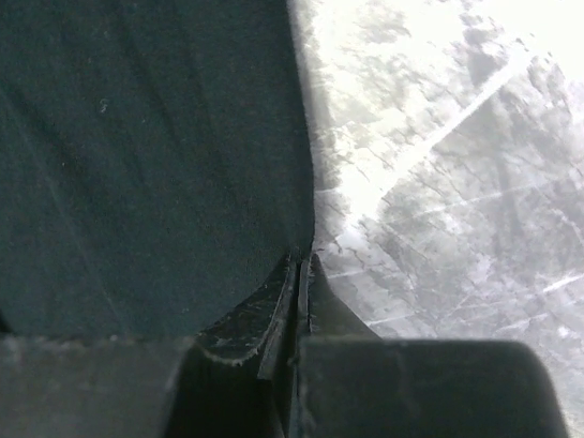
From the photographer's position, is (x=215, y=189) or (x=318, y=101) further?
(x=215, y=189)

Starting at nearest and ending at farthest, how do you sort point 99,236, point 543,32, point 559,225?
point 543,32 → point 559,225 → point 99,236

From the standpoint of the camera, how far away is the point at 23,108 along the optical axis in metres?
0.15

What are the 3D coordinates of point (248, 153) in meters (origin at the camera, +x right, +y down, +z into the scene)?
(-0.014, -0.021, 0.135)

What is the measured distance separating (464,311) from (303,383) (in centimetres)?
12.9

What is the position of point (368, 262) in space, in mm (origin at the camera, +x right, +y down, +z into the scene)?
(26, 15, 145)

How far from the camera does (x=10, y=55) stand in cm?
14.1

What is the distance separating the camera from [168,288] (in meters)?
0.17

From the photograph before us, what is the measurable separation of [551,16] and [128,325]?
186mm

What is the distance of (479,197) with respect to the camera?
125 millimetres

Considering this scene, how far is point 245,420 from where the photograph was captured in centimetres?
5.7

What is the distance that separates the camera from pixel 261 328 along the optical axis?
83 mm

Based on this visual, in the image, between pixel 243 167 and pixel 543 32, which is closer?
pixel 543 32

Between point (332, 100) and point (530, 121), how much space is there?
2.20 inches

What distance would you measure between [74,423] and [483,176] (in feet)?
0.39

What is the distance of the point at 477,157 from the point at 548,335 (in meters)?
0.07

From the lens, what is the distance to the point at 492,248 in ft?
0.43

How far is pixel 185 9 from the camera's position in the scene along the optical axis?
0.394 feet

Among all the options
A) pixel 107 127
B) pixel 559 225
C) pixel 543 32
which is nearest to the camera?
pixel 543 32

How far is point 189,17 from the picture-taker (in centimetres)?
12.1

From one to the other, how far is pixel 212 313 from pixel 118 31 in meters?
0.11

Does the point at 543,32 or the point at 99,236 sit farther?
the point at 99,236

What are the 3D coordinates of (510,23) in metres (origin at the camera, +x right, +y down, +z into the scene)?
(0.056, -0.050, 0.103)
